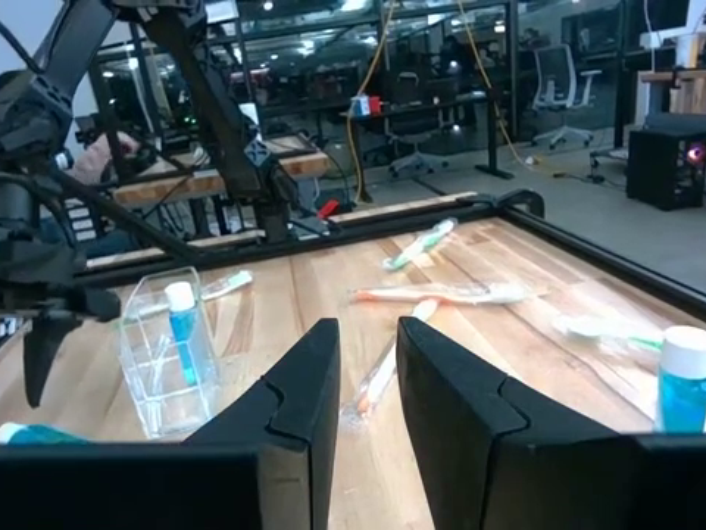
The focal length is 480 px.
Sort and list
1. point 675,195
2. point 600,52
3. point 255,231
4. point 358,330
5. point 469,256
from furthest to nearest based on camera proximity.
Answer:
1. point 600,52
2. point 675,195
3. point 255,231
4. point 469,256
5. point 358,330

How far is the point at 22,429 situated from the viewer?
37.6 centimetres

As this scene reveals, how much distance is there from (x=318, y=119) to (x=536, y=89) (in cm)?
236.1

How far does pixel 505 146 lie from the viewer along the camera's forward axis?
5.09 m

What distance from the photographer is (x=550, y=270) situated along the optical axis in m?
0.58

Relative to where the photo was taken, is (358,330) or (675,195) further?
(675,195)

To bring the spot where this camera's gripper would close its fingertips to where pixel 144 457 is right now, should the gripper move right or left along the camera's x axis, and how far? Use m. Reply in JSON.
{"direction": "left", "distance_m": 0.021}

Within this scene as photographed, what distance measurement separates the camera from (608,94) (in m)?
4.62

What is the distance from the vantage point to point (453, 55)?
433.1 centimetres

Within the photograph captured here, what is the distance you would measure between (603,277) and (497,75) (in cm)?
445.2

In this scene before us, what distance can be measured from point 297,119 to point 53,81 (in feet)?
12.69

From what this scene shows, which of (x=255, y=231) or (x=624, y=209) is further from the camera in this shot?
(x=624, y=209)

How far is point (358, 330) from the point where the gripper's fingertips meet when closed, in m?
0.40

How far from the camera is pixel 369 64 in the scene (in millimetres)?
4166

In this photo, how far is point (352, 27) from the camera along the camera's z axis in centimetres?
409.0

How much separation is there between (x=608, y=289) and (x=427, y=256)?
0.23 metres

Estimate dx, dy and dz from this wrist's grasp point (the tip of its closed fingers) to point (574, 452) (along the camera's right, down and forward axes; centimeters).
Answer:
(1.7, 0.1, -6.0)

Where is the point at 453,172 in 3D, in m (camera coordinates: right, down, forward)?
(0.965, -0.887, 4.684)

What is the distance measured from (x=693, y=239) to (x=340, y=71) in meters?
2.88

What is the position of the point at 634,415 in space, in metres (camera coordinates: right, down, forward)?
(0.195, 0.104, 0.339)

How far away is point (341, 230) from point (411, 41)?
3.96m

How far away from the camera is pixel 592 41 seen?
14.464ft

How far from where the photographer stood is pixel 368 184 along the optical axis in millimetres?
4568

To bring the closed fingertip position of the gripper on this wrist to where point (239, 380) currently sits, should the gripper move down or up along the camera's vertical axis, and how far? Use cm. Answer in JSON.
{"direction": "down", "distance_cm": 8.9}

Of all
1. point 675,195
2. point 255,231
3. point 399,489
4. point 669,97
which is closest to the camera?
point 399,489

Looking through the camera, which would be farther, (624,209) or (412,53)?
(412,53)

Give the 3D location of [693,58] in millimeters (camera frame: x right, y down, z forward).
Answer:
(2299, -1398, 3321)
